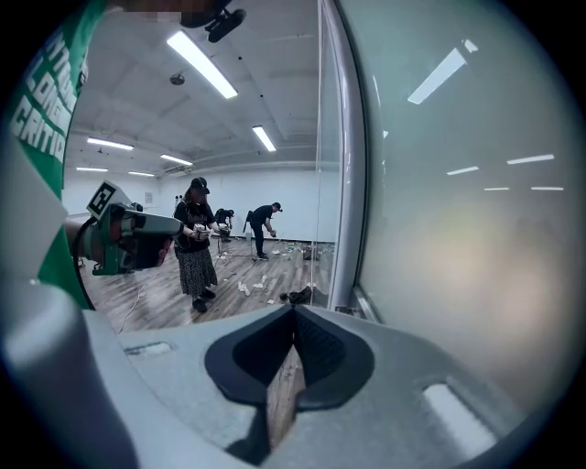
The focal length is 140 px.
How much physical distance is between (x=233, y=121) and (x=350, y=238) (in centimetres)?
440.5

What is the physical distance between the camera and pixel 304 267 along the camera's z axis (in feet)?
9.66

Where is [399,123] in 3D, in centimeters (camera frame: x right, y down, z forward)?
(14.0, -14.9, 12.7)

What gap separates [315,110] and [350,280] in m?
3.85

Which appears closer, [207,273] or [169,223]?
[169,223]

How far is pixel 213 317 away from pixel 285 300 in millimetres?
937

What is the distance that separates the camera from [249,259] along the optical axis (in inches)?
124.50

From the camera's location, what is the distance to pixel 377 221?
0.21 meters

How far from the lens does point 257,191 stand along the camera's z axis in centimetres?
464.3

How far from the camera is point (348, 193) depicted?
9.80 inches

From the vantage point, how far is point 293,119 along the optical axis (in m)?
3.01

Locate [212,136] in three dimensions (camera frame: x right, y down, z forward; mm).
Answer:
(-2568, -3081, 3404)

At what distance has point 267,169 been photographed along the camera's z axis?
4500mm

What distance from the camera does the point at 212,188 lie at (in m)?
4.66

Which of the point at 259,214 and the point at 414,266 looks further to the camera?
the point at 259,214

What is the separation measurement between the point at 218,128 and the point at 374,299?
4902mm

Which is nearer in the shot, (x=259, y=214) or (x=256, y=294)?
(x=256, y=294)
